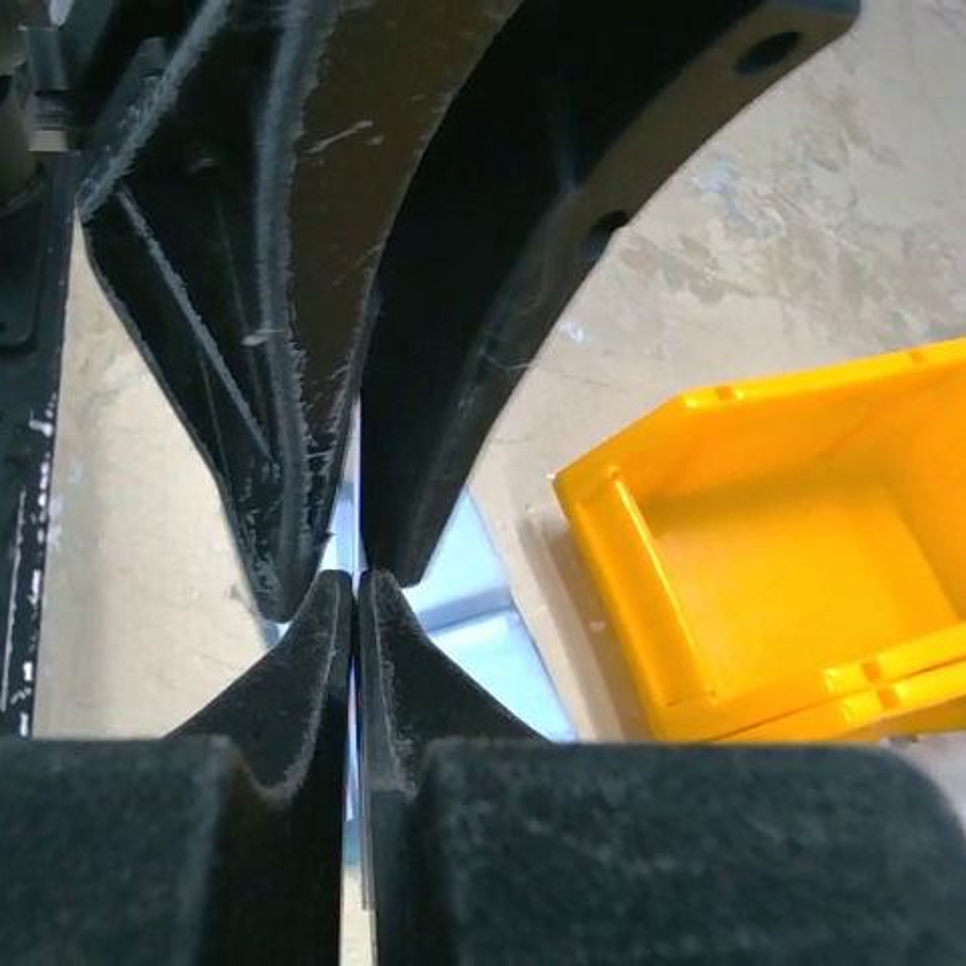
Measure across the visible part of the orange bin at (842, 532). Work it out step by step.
True span ~ 11.8 cm
Edges: (800, 372), (897, 679)
Apparent span = sqrt((897 - 800)**2 + (679 - 372)**2) = 322 px
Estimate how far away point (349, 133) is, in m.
0.092
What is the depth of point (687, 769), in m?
0.033
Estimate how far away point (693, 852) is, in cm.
3.1
